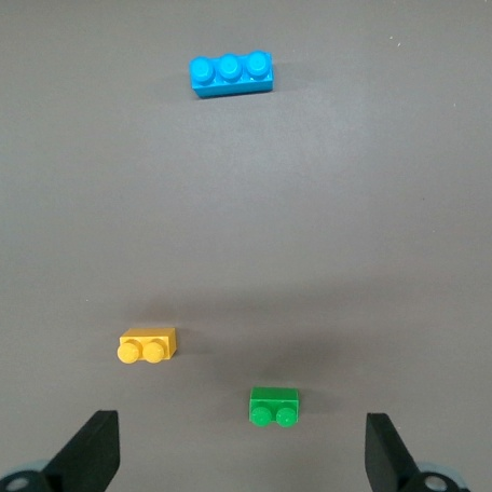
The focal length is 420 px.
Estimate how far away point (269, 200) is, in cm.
53.7
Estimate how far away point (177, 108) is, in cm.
52.1
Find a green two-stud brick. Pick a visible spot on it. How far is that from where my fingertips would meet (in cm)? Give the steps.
Where the fingertips would meet: at (244, 421), depth ~ 16.4 cm
Green two-stud brick: at (271, 404), depth ~ 53.4 cm
Ahead = object depth - fingertip depth = 53.4 - 16.4 = 37.0 cm
Right of the fingertips ~ 1.1 cm
Down from the fingertips ~ 11.7 cm
Straight-line distance = sqrt(ahead**2 + right**2 + down**2) = sqrt(37.0**2 + 1.1**2 + 11.7**2) = 38.8 cm
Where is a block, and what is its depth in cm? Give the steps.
Position in the image: (232, 74)
Opposite edges: (191, 78), (272, 69)
Span in pixels = sqrt((272 - 191)**2 + (78 - 69)**2) = 81 px
Real span ~ 9.3 cm
Distance = focal length * real span / span in pixels = 420 * 9.3 / 81 = 48.2 cm
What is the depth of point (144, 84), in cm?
51.7
